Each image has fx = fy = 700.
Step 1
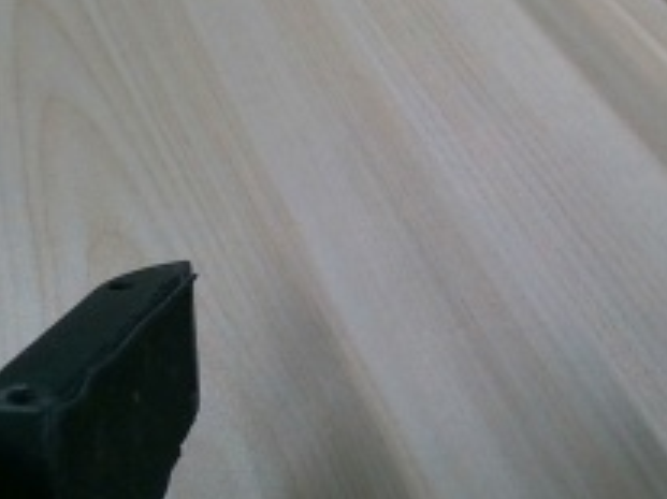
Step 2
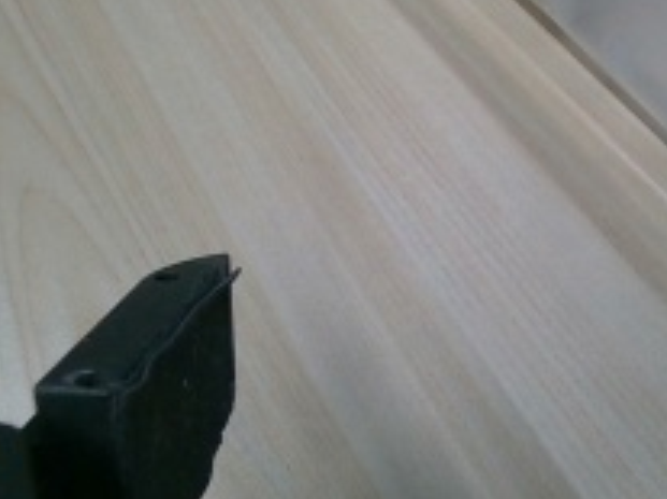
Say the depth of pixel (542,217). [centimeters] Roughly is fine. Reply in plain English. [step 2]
Pixel (542,217) has a depth from the camera of 16 centimeters.
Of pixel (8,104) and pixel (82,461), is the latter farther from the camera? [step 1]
Nope.
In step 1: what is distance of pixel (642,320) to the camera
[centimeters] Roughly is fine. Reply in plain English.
Pixel (642,320) appears at a camera distance of 13 centimeters.
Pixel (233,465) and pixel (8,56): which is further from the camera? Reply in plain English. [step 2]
From the camera's viewpoint, the farther of pixel (233,465) and pixel (8,56) is pixel (8,56).
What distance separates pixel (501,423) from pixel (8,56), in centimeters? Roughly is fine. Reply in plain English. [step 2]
Measured in 3D, the distance from pixel (501,423) to pixel (8,56) is 17 centimeters.
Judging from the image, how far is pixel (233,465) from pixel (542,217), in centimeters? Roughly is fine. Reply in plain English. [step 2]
The vector from pixel (233,465) to pixel (542,217) has a length of 9 centimeters.
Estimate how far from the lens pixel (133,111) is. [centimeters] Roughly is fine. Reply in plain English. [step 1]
The distance between the lens and pixel (133,111) is 17 centimeters.
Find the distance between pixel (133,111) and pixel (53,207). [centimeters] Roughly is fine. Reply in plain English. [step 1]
The Euclidean distance from pixel (133,111) to pixel (53,207) measures 3 centimeters.
